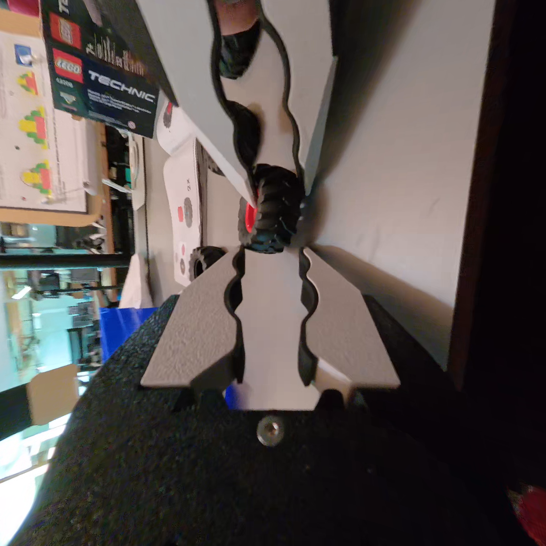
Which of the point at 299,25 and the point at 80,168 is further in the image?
the point at 80,168

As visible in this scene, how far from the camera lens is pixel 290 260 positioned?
0.166 meters

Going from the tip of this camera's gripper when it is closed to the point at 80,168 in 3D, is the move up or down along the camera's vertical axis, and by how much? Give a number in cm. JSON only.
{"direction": "up", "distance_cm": 18.0}

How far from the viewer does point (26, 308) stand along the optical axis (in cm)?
469.5

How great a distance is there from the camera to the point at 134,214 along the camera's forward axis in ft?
2.120

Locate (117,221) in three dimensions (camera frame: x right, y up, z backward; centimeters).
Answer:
(-113.7, 37.7, -167.2)

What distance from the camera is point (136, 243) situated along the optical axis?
0.646 meters

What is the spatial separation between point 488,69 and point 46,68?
63.1 cm

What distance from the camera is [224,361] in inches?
2.71

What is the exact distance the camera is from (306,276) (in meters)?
0.106

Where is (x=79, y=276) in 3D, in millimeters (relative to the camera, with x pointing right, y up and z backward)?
(-1961, -33, -2321)

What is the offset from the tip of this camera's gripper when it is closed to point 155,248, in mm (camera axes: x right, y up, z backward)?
(-246, 37, -330)

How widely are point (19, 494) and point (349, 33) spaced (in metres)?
7.057

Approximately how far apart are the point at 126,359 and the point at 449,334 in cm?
12.0

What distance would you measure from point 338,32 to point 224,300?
0.386ft

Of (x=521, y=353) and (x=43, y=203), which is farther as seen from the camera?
(x=43, y=203)

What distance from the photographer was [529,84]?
0.075m

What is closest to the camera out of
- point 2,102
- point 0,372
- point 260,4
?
point 260,4

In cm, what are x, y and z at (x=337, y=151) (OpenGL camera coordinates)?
(3.7, 6.9, -13.0)

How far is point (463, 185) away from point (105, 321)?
1.381 feet

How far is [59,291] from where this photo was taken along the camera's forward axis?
1353 mm

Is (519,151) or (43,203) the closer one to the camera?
(519,151)

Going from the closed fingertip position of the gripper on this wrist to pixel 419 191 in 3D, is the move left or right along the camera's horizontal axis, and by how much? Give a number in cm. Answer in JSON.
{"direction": "right", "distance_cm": 6.4}

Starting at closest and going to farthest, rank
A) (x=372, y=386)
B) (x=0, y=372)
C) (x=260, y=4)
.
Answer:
(x=372, y=386) → (x=260, y=4) → (x=0, y=372)

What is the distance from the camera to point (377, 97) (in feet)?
0.365

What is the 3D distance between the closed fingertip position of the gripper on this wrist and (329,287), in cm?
6.2
